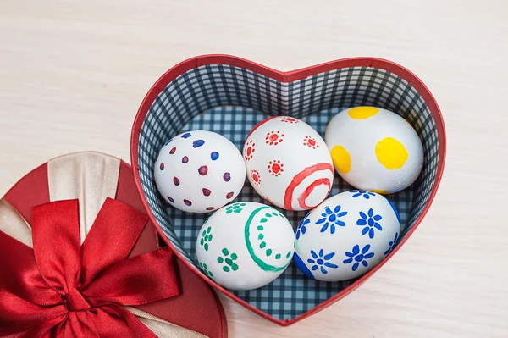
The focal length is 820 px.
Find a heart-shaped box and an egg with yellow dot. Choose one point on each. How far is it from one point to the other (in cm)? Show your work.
Heart-shaped box: pixel (291, 96), depth ≈ 45.7 cm
Egg with yellow dot: pixel (374, 149), depth ≈ 43.9 cm
Offset in the image plane ≈ 5.3 cm
Depth offset = 45.7 - 43.9 = 1.8 cm
Total distance = sqrt(offset in the image plane^2 + depth offset^2) = sqrt(5.3^2 + 1.8^2) = 5.6 cm
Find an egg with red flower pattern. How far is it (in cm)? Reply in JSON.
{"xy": [288, 163], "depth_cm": 43.6}
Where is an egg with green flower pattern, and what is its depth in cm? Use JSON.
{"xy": [245, 246], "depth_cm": 42.5}
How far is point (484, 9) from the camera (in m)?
0.517
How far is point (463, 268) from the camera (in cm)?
48.4
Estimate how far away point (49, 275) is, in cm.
45.8
